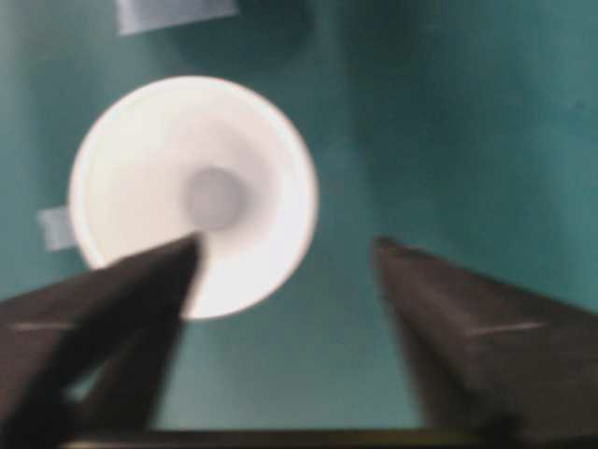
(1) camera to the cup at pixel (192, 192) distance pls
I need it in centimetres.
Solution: Approximately 26.5 centimeters
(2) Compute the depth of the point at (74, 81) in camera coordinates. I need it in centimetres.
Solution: Approximately 26.1 centimeters
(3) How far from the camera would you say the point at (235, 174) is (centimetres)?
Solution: Approximately 26.4 centimeters
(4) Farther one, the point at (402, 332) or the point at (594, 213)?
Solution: The point at (594, 213)
